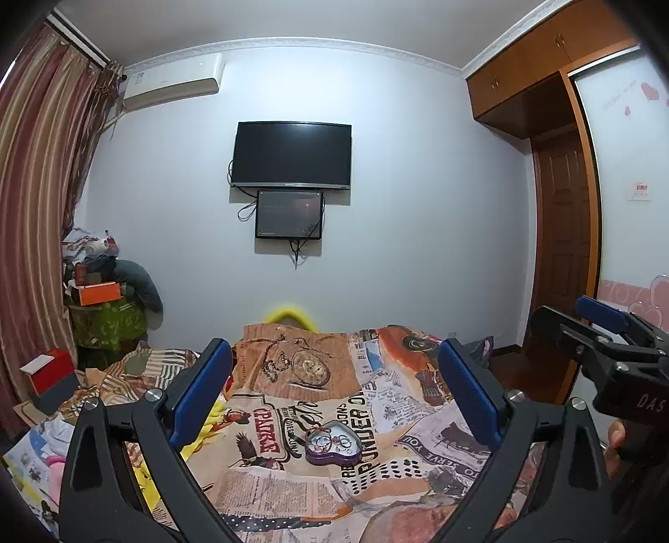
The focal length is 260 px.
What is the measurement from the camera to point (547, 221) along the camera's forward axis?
5.268ft

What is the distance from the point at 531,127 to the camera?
4.784ft

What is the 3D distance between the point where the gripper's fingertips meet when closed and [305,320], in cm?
151.7

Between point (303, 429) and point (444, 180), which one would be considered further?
point (444, 180)

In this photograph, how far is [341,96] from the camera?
4.933 feet

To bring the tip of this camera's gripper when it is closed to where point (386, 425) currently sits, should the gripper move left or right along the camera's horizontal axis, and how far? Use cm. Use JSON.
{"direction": "right", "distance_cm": 10.6}

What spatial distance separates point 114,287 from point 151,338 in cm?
59.9

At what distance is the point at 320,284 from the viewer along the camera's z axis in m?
1.626

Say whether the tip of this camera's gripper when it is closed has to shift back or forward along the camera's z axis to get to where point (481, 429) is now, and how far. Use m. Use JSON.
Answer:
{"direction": "back", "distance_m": 0.059}

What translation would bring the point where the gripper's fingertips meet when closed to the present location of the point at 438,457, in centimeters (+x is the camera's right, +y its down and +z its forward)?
(17.6, 28.6, 19.3)

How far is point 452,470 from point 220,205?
167.1 centimetres

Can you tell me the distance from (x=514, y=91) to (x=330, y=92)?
1320 millimetres

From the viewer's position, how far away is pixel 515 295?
188.5cm

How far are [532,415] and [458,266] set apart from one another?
74.72 inches

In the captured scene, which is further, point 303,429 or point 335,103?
point 335,103

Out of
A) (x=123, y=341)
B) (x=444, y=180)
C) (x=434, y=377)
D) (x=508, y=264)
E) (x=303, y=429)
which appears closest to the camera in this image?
(x=303, y=429)

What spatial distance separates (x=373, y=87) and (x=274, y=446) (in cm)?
204.7

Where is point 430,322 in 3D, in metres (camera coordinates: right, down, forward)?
(0.699, 0.390, 1.772)

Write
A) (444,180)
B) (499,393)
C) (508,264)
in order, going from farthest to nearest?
(508,264) → (444,180) → (499,393)

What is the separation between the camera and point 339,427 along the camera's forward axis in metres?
0.427

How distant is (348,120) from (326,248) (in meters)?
0.894

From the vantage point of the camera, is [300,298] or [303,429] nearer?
[303,429]

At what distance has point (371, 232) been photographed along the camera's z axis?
1635 mm

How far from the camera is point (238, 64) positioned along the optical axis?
135.7cm

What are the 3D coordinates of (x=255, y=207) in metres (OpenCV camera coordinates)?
(-0.497, -0.382, 1.516)

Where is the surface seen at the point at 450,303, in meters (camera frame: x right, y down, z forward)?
(0.868, 0.261, 1.782)

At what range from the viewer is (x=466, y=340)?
1.851 metres
